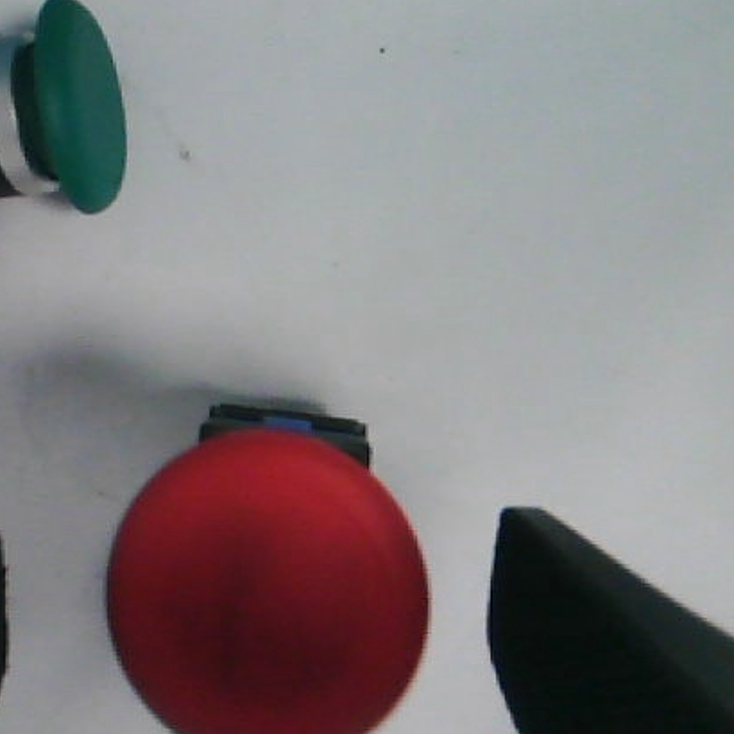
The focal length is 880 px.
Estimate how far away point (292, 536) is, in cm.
10.8
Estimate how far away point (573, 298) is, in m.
0.18
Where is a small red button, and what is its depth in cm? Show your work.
Position in the image: (269, 605)
Edge pixels: (108, 597), (426, 597)
Apparent size = 426 - 108 = 318 px
Physical size ≈ 4.1 cm
Distance from the camera = focal length * physical size / apparent size = 880 * 4.1 / 318 = 11.3 cm
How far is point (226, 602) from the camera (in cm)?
10.8
